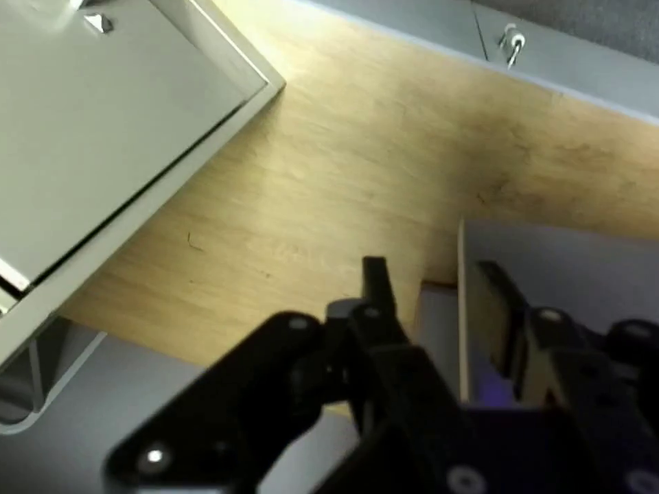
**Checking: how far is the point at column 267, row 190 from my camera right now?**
694 mm from the camera.

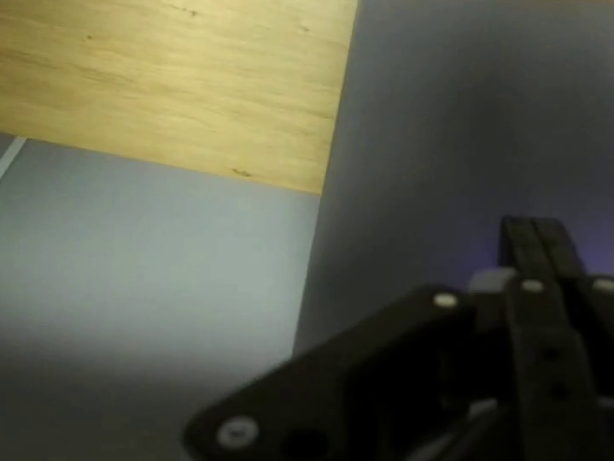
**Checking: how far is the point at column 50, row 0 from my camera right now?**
739 mm from the camera.

